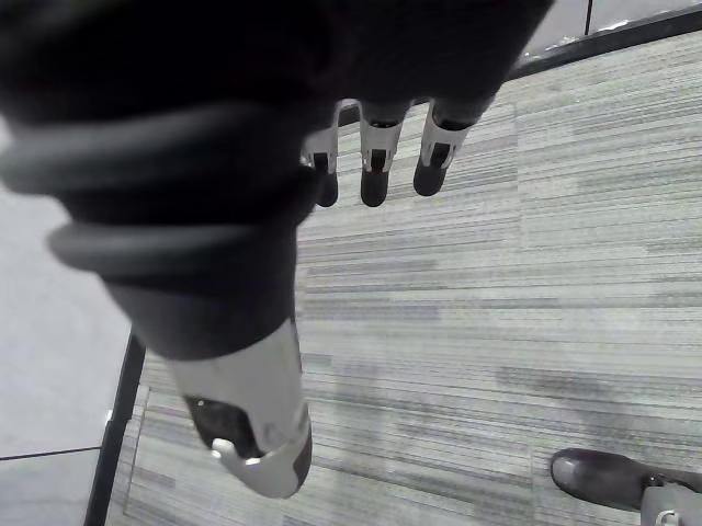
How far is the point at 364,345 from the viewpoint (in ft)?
2.293

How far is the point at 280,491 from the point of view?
0.130 metres

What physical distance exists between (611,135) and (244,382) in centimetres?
78.6

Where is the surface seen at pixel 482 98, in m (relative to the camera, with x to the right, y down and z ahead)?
(0.036, -0.045, 0.084)

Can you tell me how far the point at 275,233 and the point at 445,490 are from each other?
2.093ft

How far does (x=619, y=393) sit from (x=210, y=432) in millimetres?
624

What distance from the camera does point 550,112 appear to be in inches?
26.25

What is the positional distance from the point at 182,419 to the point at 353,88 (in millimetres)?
1030

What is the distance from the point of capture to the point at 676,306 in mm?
493

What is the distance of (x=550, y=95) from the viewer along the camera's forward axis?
67.8 centimetres

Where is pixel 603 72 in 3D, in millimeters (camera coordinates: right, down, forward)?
(513, -396, 643)

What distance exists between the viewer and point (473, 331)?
60.8 cm

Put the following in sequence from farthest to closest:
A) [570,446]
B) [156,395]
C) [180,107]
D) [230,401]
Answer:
[156,395] > [570,446] > [230,401] > [180,107]

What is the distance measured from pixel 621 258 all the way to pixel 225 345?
2.213ft

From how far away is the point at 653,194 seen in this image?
0.545 meters

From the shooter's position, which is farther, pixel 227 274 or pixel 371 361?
pixel 371 361

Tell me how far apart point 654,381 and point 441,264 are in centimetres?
36.7

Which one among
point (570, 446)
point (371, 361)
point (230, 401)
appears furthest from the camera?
point (371, 361)

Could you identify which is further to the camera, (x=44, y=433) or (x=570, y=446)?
(x=44, y=433)

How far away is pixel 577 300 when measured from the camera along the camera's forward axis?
0.552 metres

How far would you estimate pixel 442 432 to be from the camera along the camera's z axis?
1.894 feet

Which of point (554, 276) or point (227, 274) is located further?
point (554, 276)

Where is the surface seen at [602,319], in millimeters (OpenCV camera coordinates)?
(418, 72, 531)
